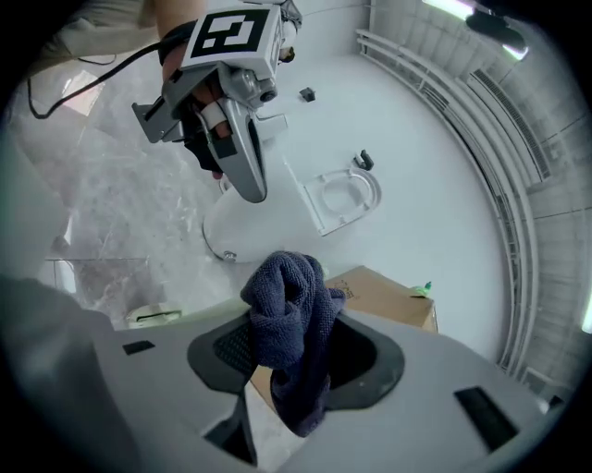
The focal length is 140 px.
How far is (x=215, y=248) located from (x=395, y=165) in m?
1.479

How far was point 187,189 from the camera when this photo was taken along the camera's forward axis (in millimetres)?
491

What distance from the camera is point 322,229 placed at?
0.811 metres

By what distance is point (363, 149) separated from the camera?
3.559ft

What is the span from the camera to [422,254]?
93.3cm

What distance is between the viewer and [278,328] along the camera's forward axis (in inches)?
2.51

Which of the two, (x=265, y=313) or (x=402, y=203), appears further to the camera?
(x=402, y=203)

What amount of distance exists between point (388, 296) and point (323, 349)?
483 millimetres

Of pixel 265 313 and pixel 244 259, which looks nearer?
pixel 265 313

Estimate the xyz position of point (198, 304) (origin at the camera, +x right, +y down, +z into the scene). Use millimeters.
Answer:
(-307, 211, 357)

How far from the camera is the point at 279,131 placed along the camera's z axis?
3.612 feet

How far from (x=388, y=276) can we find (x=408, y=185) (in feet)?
2.658

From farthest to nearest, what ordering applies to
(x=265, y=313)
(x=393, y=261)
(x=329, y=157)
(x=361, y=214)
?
(x=329, y=157) → (x=393, y=261) → (x=361, y=214) → (x=265, y=313)

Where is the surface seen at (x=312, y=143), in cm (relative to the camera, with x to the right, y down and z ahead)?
(14.3, -88.1, 117.1)

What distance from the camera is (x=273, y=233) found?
47.7 cm

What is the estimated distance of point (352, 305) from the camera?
48.1 cm

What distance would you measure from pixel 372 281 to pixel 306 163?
1.076 m
